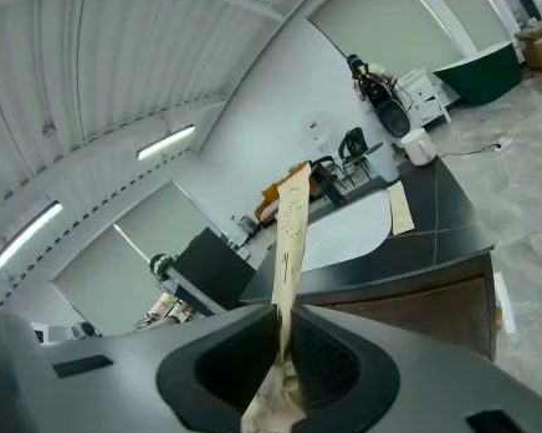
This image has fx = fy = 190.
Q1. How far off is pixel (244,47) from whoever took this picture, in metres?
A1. 2.548 m

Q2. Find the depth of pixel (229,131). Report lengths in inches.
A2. 160.4 in

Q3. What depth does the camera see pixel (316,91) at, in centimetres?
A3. 279.6 cm

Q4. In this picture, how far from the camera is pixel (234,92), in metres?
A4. 3.459 m

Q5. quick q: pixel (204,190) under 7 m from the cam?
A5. Yep

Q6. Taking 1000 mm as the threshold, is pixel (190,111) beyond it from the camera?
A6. Yep

